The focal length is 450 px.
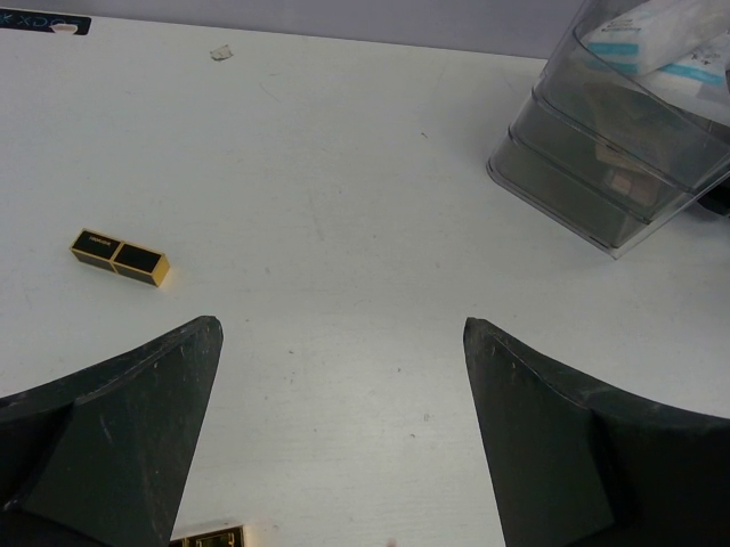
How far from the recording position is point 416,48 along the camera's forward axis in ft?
2.006

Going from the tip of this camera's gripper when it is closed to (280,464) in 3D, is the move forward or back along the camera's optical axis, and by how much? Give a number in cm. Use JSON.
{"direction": "forward", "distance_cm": 18.9}

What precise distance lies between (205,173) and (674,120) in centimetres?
42.7

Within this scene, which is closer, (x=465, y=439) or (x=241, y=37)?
(x=465, y=439)

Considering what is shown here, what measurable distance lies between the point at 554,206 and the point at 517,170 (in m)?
0.058

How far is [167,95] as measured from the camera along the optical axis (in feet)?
1.629

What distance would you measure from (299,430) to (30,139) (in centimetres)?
39.0

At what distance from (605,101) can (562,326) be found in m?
0.208

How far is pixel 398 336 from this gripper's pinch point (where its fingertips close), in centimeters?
26.1

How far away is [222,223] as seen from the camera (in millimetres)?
430

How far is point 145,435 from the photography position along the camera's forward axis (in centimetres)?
10.1

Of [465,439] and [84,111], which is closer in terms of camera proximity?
[465,439]

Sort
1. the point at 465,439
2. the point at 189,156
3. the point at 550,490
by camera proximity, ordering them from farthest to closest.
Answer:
1. the point at 189,156
2. the point at 465,439
3. the point at 550,490

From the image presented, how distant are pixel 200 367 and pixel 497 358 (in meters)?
0.085

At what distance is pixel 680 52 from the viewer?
40.6 cm

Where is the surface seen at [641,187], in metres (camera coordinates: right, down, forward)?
(0.270, -0.086, 0.420)

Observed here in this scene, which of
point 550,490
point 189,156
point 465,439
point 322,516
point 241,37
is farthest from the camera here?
point 241,37

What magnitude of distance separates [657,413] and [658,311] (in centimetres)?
47.9

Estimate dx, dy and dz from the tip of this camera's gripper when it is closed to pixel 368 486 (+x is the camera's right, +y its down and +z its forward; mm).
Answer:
(15, 143, 192)

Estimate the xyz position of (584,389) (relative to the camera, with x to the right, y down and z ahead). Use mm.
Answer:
(44, 21, 85)

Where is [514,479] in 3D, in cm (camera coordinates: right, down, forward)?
(3.6, 4.6, 10.2)

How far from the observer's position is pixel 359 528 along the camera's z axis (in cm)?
32.7

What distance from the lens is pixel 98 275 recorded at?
386 mm

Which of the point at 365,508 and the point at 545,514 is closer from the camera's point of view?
the point at 545,514

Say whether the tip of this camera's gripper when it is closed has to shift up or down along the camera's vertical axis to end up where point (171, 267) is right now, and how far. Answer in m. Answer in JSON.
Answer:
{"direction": "up", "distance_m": 0.026}

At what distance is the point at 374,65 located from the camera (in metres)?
0.579

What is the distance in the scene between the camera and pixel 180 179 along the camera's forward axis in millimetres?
447
